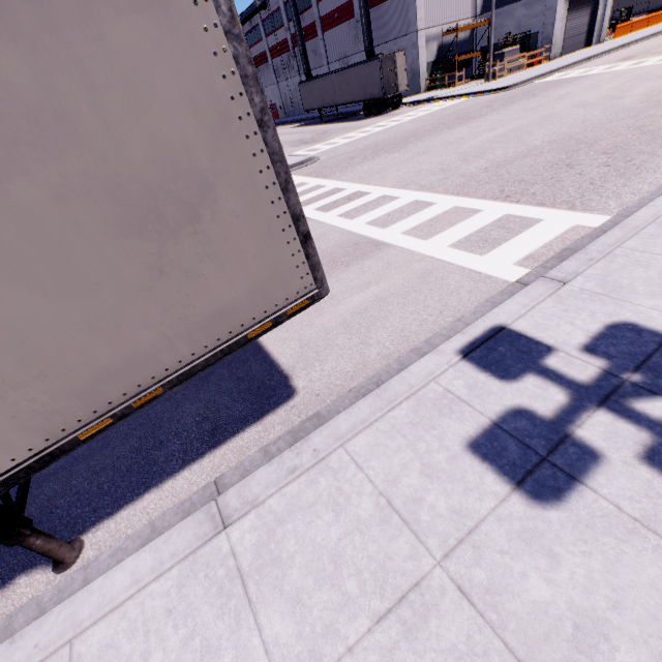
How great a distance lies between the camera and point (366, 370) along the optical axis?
442cm

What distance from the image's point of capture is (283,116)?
190 ft

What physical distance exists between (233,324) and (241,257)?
0.60m

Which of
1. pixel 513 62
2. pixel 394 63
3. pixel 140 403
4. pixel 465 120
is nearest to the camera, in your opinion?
pixel 140 403

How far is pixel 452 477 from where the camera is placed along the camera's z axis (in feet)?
9.21

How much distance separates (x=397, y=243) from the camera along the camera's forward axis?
7352 mm

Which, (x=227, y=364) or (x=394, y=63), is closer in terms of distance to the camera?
(x=227, y=364)

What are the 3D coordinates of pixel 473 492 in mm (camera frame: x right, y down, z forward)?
(1148, 1307, 2672)

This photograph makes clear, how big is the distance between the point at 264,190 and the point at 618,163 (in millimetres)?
9844

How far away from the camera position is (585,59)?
26.1 meters

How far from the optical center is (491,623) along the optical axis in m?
2.05

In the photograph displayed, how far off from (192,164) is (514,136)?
569 inches

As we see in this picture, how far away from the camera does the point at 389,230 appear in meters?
8.06

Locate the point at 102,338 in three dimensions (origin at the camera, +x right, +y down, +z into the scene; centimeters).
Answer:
(-168, 6, 244)

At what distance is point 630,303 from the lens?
394cm

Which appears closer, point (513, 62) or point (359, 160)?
point (359, 160)

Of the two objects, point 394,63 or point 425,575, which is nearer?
point 425,575

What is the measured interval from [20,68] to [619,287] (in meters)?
5.89

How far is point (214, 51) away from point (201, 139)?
0.51 m

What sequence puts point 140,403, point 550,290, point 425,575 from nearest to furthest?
point 425,575 → point 140,403 → point 550,290

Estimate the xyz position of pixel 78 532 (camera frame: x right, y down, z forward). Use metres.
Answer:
(-2.67, 2.12, 3.49)

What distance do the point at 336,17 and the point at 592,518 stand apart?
51.3 meters

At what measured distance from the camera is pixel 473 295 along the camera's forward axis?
5.21 m
